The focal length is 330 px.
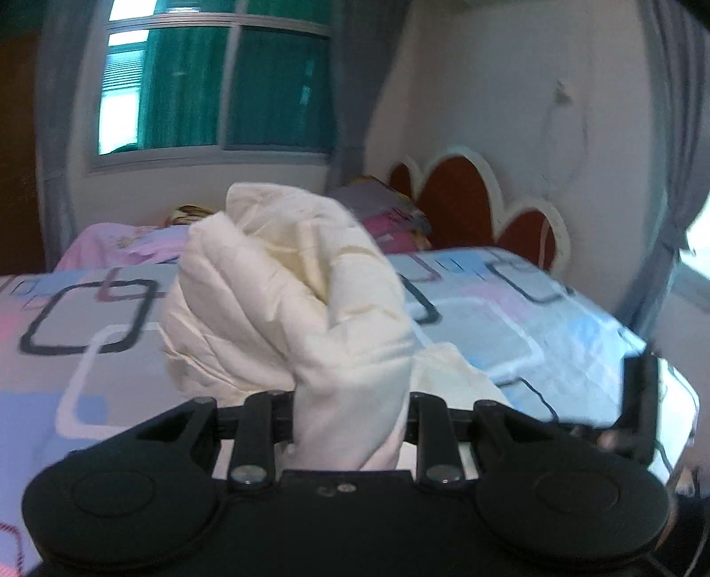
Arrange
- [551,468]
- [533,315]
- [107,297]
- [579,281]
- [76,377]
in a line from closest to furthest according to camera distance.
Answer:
[551,468], [76,377], [107,297], [533,315], [579,281]

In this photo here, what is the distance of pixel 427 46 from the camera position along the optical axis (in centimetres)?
168.2

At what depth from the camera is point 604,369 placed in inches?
21.21

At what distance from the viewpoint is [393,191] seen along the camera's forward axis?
1816mm

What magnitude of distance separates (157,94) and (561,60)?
6.990 feet

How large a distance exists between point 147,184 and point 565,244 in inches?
85.14

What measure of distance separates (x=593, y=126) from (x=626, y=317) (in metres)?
0.745

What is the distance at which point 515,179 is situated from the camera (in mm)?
1313

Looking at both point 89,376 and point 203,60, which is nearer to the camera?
point 89,376

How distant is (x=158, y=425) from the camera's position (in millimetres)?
76

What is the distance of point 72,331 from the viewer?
43.3 cm

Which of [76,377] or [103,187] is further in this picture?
[103,187]

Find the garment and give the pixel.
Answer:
(293, 302)

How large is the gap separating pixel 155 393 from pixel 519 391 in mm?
535

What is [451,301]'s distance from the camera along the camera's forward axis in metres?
0.719

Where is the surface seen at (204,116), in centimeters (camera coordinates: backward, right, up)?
(-164.7, -85.8, 111.4)

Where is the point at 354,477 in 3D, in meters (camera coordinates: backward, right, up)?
(-0.061, 0.002, -0.036)

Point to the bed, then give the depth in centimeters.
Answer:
(510, 311), 70.7 centimeters

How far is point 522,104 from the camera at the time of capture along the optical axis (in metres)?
1.185
